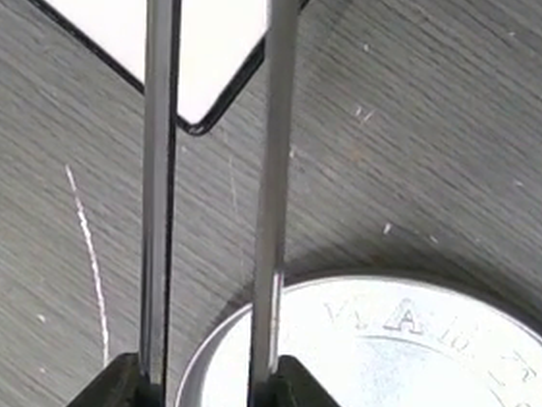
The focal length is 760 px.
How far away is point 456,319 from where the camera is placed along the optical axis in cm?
22.0

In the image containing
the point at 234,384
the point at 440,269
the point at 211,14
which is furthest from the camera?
the point at 234,384

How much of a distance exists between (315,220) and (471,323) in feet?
0.176

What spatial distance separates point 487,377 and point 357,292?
0.046m

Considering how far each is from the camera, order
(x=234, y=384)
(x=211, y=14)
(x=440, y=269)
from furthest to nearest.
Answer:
(x=234, y=384) > (x=440, y=269) > (x=211, y=14)

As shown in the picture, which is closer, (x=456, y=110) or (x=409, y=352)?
(x=456, y=110)

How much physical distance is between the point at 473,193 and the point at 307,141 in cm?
4.7

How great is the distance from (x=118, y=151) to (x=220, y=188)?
0.112 feet

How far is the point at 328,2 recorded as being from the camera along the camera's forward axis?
203mm

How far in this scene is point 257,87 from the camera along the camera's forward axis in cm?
21.6

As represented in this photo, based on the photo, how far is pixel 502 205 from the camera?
21.0cm

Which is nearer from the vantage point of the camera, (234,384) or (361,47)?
(361,47)

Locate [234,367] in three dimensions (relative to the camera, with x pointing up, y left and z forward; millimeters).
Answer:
(-54, 12, 247)

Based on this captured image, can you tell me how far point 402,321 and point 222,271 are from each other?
0.057m

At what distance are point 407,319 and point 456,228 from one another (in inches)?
1.21

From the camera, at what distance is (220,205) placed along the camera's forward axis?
9.10 inches

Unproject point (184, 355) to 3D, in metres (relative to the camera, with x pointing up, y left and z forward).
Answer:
(-0.052, 0.030, 0.255)

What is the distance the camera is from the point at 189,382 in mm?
247

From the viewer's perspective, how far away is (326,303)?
9.05 inches

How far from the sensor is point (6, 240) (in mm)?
257

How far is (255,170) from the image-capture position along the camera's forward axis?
0.224m

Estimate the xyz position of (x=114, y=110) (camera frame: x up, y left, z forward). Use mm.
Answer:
(28, 47, 229)
